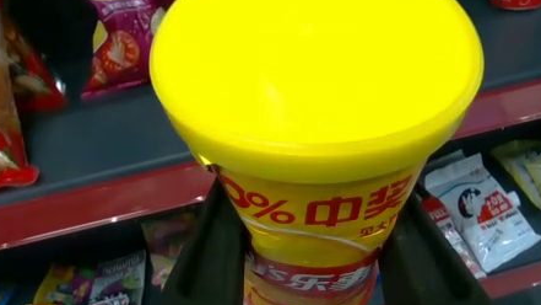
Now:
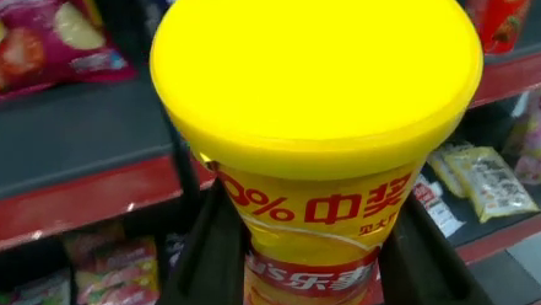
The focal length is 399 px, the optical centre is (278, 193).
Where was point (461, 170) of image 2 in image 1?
out of view
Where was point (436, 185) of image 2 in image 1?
[513, 194]
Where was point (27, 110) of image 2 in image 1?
[122, 103]
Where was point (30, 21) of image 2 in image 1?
[130, 24]
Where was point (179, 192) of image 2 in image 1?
hidden
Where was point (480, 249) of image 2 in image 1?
out of view
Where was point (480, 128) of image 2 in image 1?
out of view
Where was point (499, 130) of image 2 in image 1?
out of view
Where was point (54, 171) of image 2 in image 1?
[144, 159]
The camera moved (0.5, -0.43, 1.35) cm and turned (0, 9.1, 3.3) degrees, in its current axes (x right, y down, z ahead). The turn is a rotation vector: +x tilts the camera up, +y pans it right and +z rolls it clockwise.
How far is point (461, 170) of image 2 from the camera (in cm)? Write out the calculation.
Match in image 1: out of view, so can't triangulate
Estimated depth: about 87.6 cm
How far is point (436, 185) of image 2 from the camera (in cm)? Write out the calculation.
Match in image 1: (513, 194)
Lens distortion: small
Corrected for the turn = (513, 194) rotated by (0, -9.1, -3.3) degrees = (434, 183)
Shift in x = 434 - 436 = -2 px, too small to triangulate
Estimated depth: about 83.4 cm
